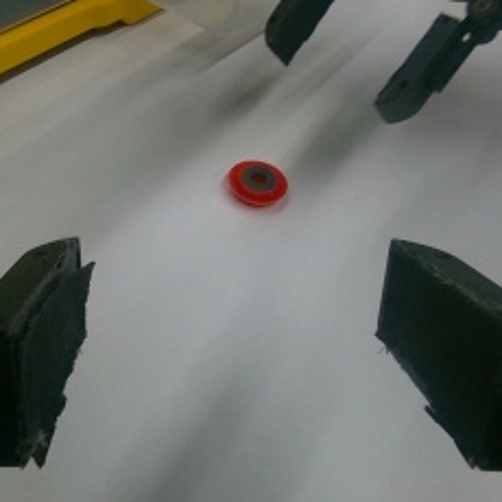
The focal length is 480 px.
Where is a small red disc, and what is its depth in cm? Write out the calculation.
Pixel: (258, 182)
Edges: (230, 183), (287, 183)
Size in pixels = 287 - 230 = 57 px
Actual size ≈ 2.8 cm
Distance = focal length × actual size / size in pixels = 480 × 2.8 / 57 = 23.6 cm
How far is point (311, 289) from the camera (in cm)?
20.5
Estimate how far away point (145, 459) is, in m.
0.156
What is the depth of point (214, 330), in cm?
18.8
